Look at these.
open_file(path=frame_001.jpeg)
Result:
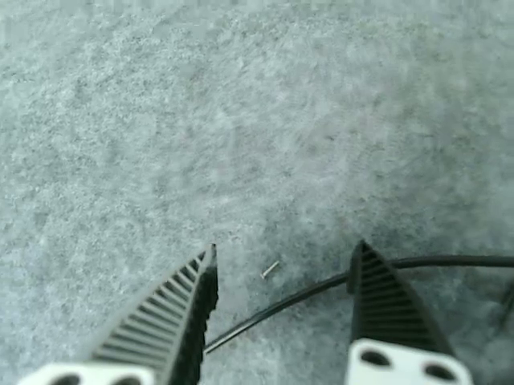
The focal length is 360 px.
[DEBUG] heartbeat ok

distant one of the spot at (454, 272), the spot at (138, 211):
The spot at (138, 211).
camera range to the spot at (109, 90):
172 millimetres.
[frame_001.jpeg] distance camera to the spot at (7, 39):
192 millimetres.
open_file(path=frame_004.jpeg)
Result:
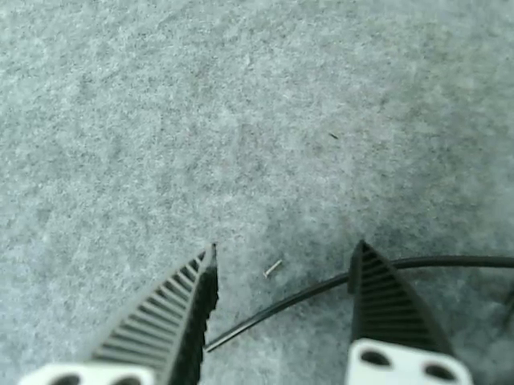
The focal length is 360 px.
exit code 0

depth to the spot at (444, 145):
137 millimetres.
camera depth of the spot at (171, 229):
154 millimetres.
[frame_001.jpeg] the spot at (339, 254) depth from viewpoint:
137 millimetres.
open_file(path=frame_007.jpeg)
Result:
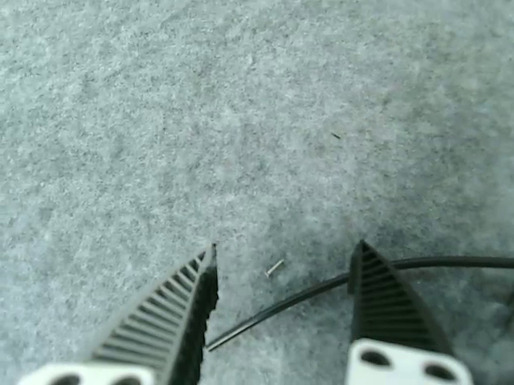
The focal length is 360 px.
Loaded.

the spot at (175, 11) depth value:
173 millimetres.
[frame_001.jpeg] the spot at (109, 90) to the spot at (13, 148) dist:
56 millimetres.
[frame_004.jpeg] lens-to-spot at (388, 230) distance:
136 millimetres.
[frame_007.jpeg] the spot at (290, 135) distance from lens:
151 millimetres.
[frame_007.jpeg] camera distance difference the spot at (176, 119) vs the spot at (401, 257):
30 millimetres.
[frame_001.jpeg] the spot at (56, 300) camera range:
159 millimetres.
